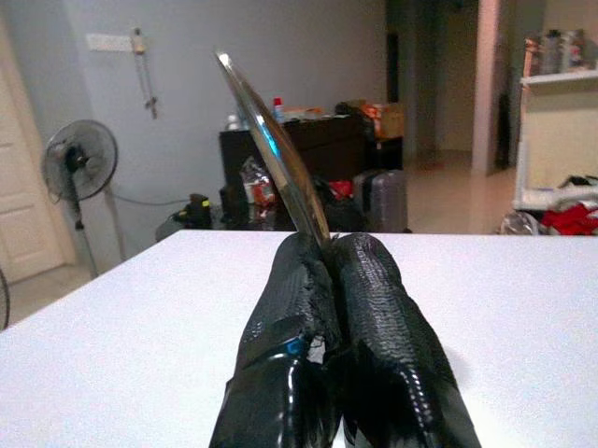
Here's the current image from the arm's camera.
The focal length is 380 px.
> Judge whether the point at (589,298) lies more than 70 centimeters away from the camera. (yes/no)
no
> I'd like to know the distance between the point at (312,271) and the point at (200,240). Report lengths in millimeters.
799 millimeters
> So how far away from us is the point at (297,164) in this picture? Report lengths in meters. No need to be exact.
0.09 meters
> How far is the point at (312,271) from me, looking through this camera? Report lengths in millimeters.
73 millimeters
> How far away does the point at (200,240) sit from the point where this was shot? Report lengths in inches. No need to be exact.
33 inches
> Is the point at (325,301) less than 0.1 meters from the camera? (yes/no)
yes
